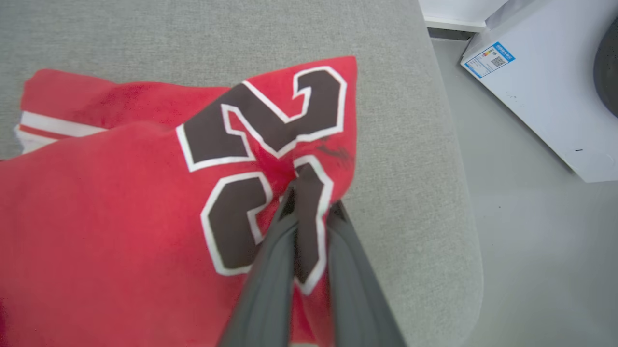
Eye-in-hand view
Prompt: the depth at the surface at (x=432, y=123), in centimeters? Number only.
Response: 21.6

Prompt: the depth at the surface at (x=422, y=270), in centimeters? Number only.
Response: 18.6

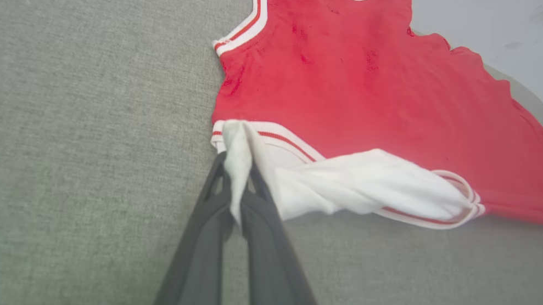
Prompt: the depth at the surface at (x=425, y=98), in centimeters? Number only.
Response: 28.3

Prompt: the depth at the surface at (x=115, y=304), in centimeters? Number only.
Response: 11.0

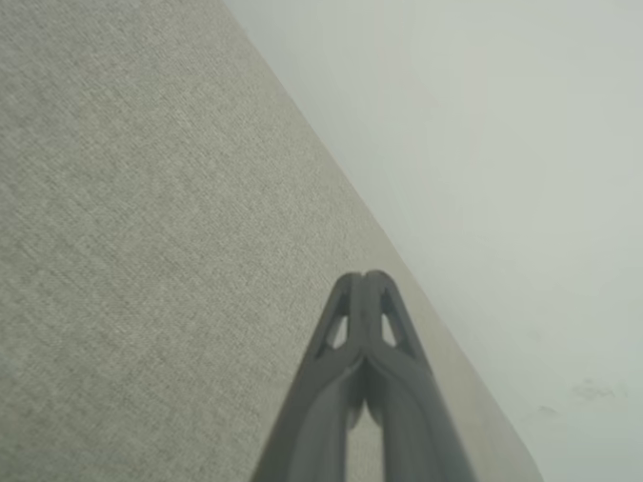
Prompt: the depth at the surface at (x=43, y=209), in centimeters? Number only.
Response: 18.2

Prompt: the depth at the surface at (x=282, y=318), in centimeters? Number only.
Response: 26.6

